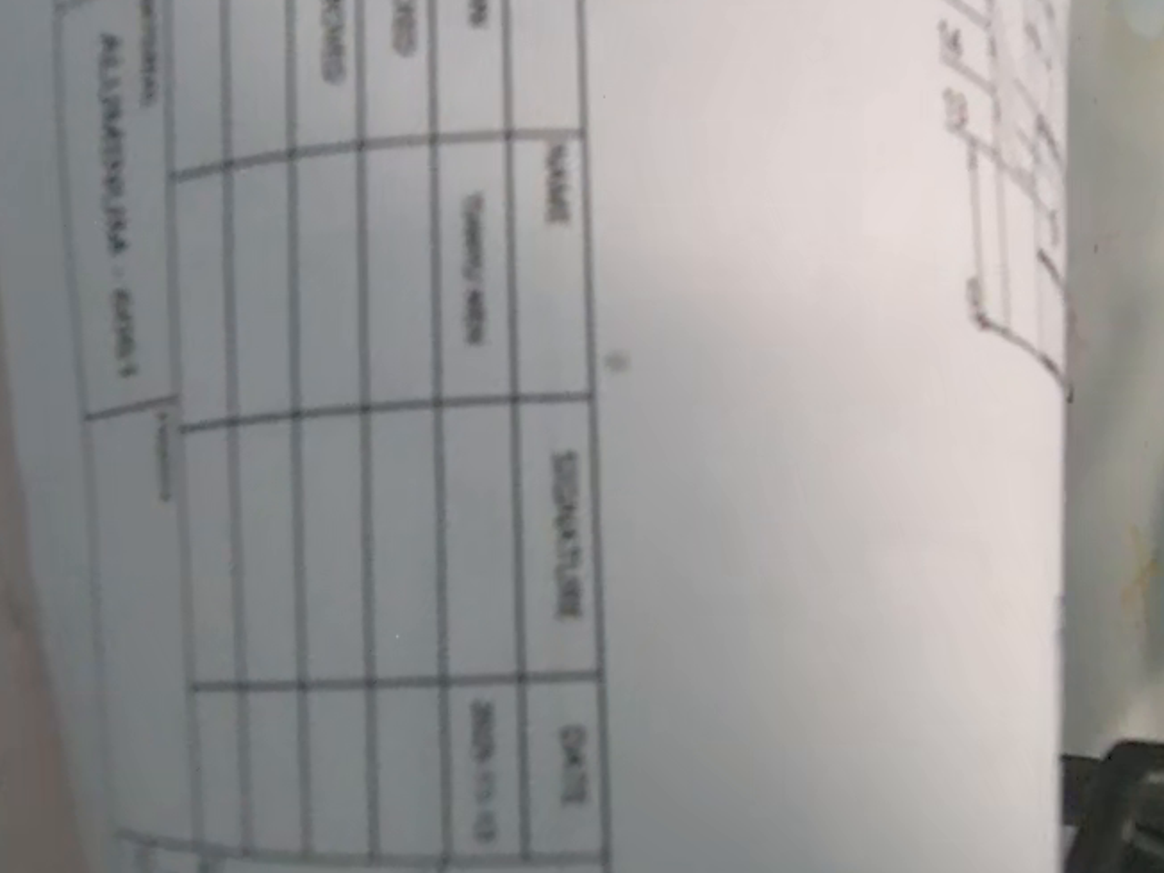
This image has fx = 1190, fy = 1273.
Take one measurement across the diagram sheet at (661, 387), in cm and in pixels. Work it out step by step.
True size ~ 7.7 cm
Edges: (15, 398), (1063, 381)
Size in pixels = sqrt((1063 - 15)**2 + (398 - 381)**2) = 1048 px
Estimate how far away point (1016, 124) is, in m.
0.088
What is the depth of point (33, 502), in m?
0.089
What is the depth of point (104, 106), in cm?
8.2
